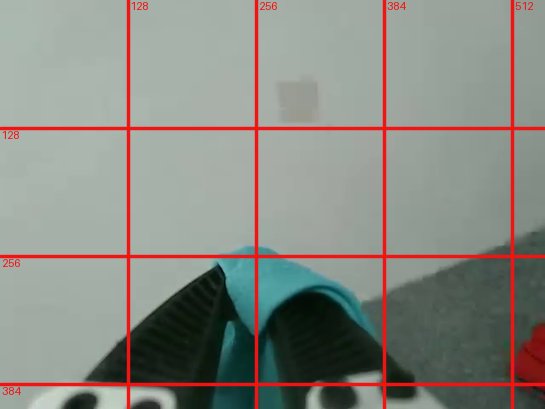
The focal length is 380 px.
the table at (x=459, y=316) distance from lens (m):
0.567
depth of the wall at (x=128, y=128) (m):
0.465
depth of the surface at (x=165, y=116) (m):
0.472
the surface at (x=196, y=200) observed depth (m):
0.507
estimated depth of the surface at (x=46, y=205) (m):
0.461
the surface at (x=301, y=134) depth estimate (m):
0.523
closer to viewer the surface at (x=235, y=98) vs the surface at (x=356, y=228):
surface at (x=235, y=98)
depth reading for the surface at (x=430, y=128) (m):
0.572
